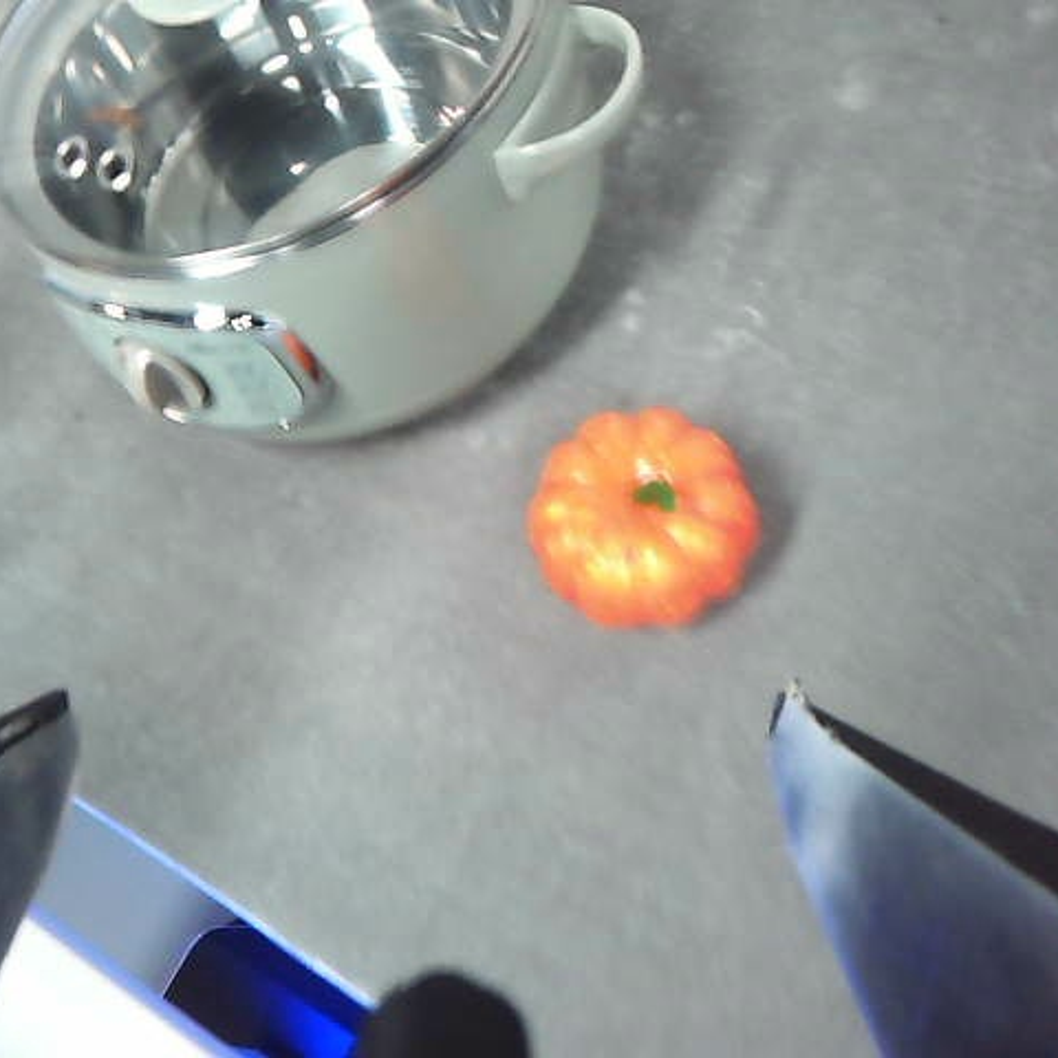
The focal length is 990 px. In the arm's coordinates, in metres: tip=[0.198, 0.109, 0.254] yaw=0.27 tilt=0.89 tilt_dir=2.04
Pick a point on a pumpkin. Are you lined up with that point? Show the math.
Pumpkin: pixel (646, 519)
Spot straight below the gripper: (589, 929)
Offset right in the image ≈ 0.035 m
Offset up in the image ≈ 0.128 m
Image right, in the arm's axes = (cos(yaw), sin(yaw)) = (cos(0.27), sin(0.27)) = (0.964, 0.267)
Image up, in the arm's axes = (-sin(yaw), cos(yaw)) = (-0.267, 0.964)
Move = offset right * image right + offset up * image up = 0.035 * (0.964, 0.267) + 0.128 * (-0.267, 0.964) = (0.000, 0.133) m
Target = tip + move = (0.198, 0.109) + (0.000, 0.133) = (0.198, 0.242) m
Distance to move = sqrt(0.000^2 + 0.133^2) = 0.133 m
Lined up (within 0.02 m)? 0.133 >= 0.02, so no
